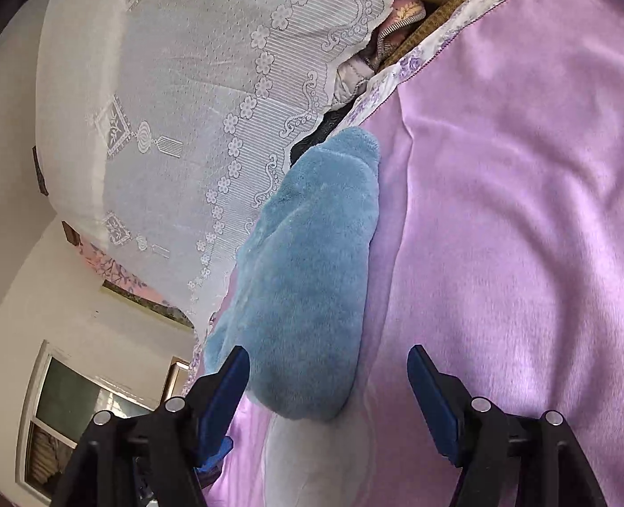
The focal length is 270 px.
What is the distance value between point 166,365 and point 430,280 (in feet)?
6.133

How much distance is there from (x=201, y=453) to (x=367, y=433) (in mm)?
94

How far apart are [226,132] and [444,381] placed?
63.9cm

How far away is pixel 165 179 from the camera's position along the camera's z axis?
0.688 meters

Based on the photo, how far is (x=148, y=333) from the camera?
155.6 cm

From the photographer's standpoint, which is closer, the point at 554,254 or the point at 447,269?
the point at 554,254

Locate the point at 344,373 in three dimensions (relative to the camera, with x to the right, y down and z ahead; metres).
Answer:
(0.019, 0.069, 0.148)

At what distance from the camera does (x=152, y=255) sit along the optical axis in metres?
0.933

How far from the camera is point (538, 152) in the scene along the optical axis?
10.1cm

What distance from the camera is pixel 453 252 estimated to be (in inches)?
5.25

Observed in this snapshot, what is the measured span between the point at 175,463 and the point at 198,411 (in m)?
0.025

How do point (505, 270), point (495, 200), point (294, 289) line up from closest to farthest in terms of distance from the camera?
point (505, 270)
point (495, 200)
point (294, 289)

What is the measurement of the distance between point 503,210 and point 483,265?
33mm

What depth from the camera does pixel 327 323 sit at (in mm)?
160

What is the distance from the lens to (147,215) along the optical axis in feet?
2.613

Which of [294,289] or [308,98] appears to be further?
[308,98]

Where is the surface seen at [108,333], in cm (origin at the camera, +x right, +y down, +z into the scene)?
(-136.1, 48.3, 139.0)

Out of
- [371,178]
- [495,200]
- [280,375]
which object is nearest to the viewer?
[495,200]

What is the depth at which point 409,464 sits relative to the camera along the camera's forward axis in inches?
3.46

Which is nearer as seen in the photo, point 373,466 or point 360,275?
point 373,466

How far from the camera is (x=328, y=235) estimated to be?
0.625 ft

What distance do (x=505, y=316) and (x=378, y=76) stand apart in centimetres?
37.3

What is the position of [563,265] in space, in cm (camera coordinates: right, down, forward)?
(10.0, 0.2, 7.5)
